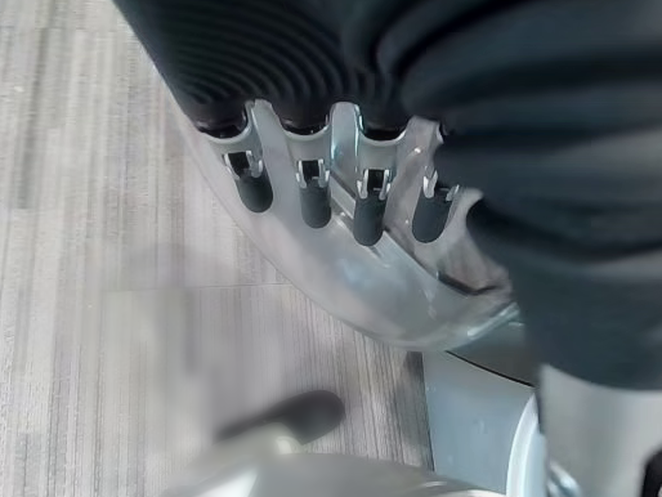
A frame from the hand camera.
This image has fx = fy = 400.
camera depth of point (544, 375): 76mm
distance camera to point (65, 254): 563mm
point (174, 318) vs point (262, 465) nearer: point (262, 465)
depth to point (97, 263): 564mm
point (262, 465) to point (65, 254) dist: 481mm
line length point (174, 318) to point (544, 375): 544mm
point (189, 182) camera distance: 615mm
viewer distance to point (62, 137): 613mm
